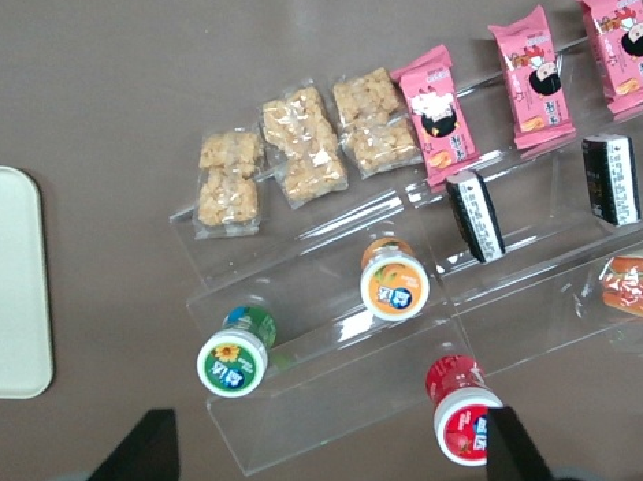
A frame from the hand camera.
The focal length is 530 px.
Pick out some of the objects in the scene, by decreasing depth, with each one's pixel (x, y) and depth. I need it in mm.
1. pink snack packet: [532, 81]; 499 mm
2. pink snack packet: [427, 85]; 496 mm
3. black wrapped rectangular snack: [474, 211]; 439 mm
4. black wrapped rectangular snack: [609, 161]; 435 mm

